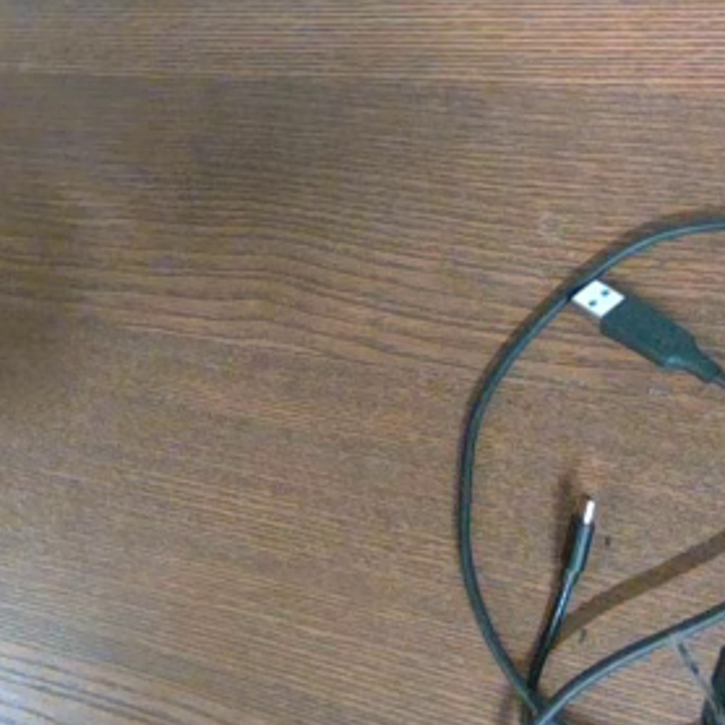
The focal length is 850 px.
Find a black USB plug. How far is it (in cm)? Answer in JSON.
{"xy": [637, 327], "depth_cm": 26.9}
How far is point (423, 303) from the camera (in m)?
0.298
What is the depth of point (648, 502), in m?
0.264
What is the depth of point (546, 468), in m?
0.275
